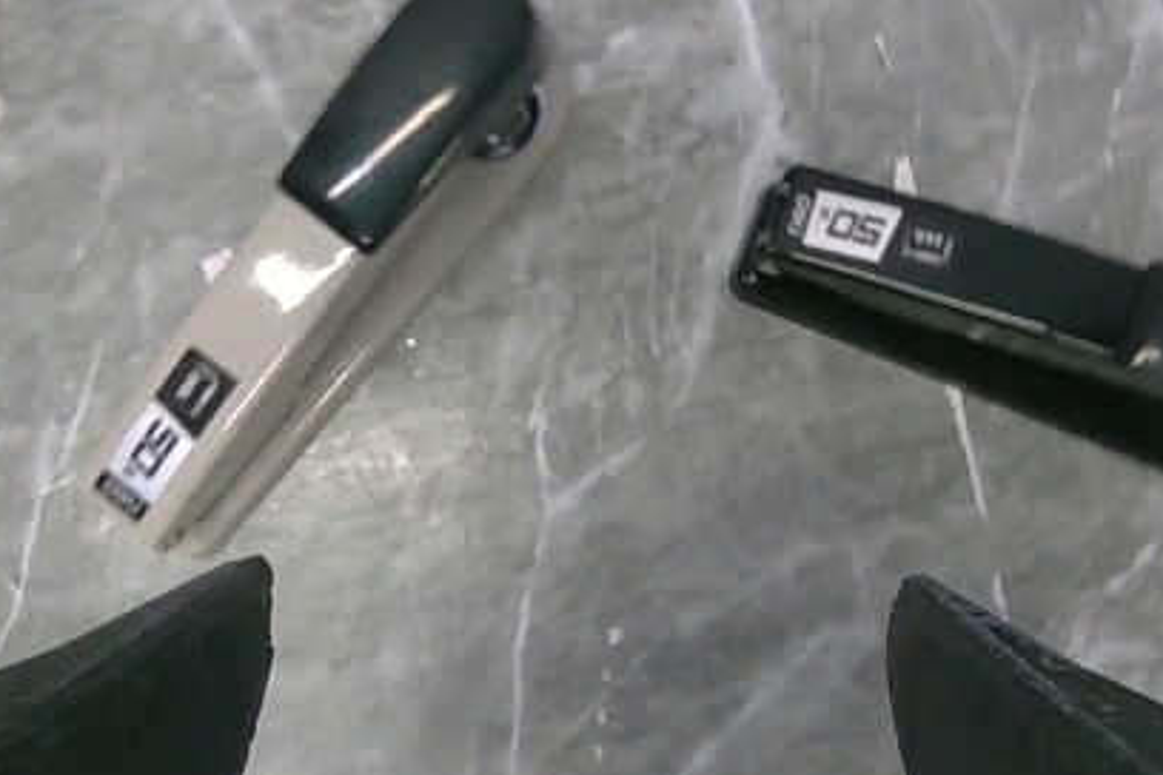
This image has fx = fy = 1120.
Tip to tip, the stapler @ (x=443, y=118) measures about 140 millimeters.
